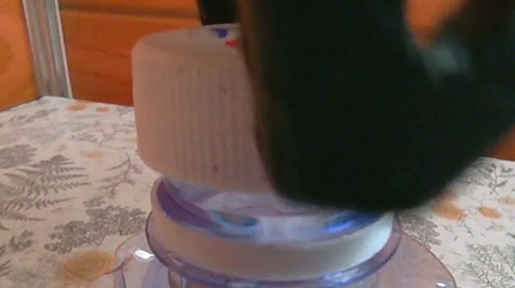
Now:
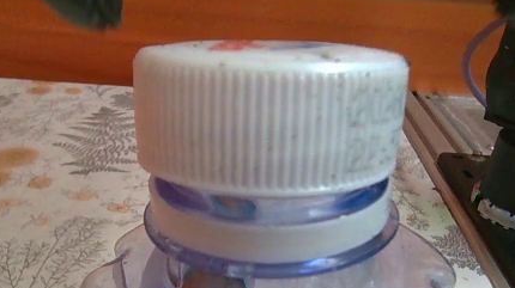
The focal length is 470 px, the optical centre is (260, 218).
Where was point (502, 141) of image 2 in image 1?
out of view
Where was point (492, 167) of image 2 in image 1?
out of view
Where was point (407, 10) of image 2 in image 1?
out of view
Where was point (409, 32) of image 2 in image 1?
out of view
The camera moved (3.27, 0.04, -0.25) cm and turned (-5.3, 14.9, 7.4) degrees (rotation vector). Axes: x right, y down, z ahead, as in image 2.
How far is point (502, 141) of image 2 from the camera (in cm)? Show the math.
Match in image 1: out of view, so can't triangulate
Depth ≈ 33.6 cm
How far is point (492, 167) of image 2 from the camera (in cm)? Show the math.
Match in image 1: out of view, so can't triangulate
Depth ≈ 34.6 cm
